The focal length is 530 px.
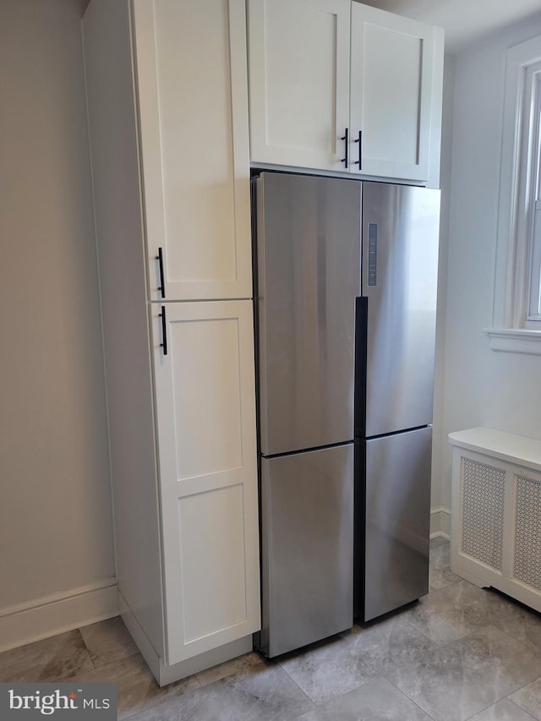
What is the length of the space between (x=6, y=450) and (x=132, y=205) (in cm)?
108

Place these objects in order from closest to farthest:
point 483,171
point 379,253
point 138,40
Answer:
point 138,40
point 379,253
point 483,171

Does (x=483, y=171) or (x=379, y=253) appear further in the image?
(x=483, y=171)

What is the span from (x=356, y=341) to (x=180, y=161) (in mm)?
900

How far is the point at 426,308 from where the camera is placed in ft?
7.01

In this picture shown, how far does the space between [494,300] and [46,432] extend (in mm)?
2141

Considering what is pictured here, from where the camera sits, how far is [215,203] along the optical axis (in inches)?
67.1

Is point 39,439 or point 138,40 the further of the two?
point 39,439

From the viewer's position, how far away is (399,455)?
2.17m

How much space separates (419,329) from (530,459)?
720 millimetres

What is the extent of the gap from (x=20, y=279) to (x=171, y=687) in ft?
5.19

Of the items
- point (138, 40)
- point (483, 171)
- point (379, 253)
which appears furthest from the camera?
point (483, 171)

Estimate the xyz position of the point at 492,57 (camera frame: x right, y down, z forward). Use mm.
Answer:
(1052, -1435, 2492)

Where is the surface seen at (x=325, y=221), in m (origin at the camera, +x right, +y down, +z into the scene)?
(0.19, -0.49, 1.84)

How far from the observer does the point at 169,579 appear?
5.78 ft

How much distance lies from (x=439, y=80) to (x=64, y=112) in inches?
58.1

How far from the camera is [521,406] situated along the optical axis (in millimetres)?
2518

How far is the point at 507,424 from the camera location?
102 inches

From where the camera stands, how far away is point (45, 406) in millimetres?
2082

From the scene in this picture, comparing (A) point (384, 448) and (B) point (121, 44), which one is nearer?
(B) point (121, 44)

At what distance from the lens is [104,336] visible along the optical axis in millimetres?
2145

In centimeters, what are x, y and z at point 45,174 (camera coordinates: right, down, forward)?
(-85, -70, 198)

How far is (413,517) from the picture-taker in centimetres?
224
